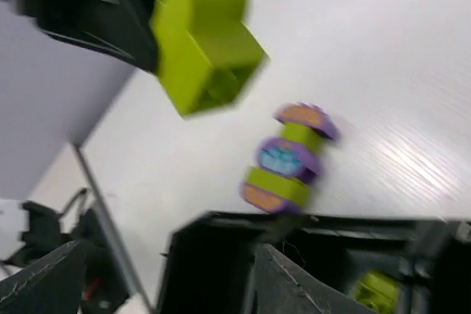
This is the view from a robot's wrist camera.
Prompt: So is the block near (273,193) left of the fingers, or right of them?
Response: Right.

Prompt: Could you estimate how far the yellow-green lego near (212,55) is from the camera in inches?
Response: Approx. 6.4 in.

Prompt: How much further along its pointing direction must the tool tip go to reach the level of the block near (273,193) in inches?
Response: Approx. 7.9 in.

